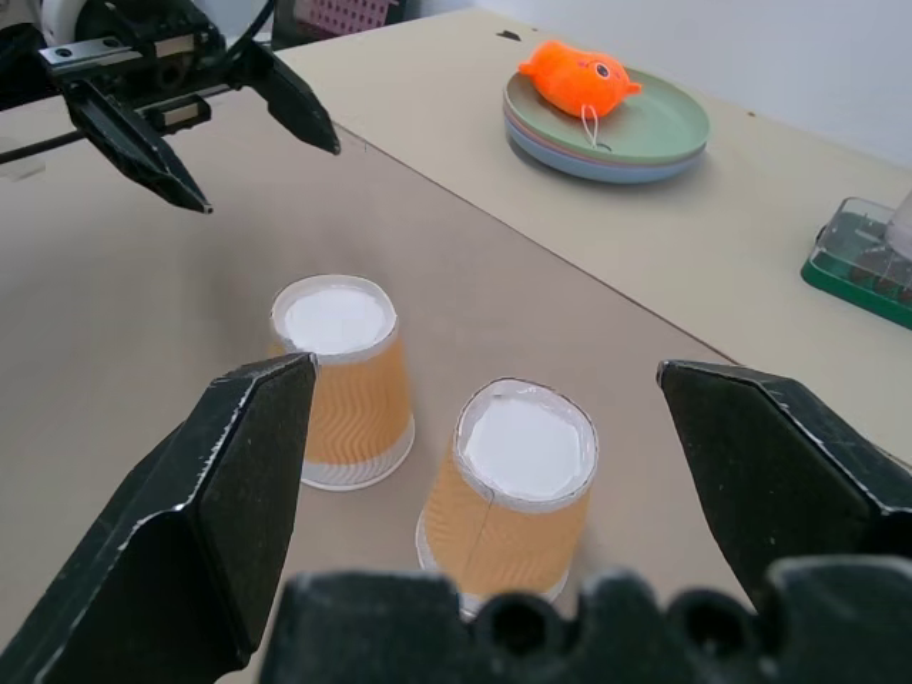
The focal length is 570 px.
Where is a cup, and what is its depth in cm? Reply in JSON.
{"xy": [339, 319], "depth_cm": 23.0}
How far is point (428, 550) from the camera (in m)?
0.241
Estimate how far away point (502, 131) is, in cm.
54.9
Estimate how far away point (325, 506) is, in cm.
25.9
